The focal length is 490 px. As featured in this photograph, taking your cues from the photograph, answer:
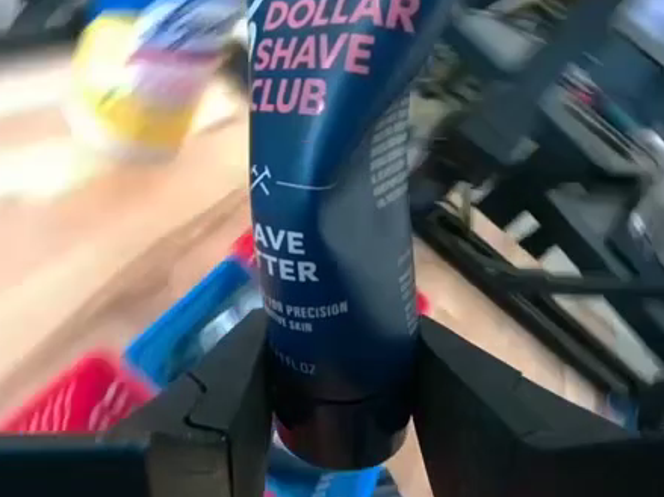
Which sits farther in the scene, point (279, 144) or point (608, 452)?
point (279, 144)

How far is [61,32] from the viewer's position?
49.7 centimetres

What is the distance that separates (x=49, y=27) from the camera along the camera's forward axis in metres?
0.487

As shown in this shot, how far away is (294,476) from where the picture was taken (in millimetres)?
303

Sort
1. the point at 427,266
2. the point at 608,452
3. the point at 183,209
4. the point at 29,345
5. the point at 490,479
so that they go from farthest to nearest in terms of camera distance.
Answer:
1. the point at 427,266
2. the point at 183,209
3. the point at 29,345
4. the point at 490,479
5. the point at 608,452

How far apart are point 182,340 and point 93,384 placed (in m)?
0.064

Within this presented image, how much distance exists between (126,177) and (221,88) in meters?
0.254

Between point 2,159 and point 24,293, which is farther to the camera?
point 2,159

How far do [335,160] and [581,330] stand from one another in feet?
2.148

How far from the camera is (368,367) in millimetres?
91

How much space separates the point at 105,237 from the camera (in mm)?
368

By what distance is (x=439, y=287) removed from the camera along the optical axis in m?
0.592

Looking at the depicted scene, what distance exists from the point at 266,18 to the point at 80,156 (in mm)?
396

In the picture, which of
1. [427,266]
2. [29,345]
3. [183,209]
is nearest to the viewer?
[29,345]

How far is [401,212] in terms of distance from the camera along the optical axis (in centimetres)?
8.9

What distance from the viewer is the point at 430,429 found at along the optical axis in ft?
0.287

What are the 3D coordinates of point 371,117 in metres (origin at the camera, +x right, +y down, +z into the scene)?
(0.006, -0.021, 0.078)

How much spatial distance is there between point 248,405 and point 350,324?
2.5cm

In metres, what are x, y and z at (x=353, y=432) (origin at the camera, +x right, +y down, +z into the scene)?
(0.004, 0.036, 0.095)

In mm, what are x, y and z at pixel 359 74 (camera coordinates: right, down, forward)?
(4, -26, 75)

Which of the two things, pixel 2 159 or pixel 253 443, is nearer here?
pixel 253 443

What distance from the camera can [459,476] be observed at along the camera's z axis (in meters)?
0.078
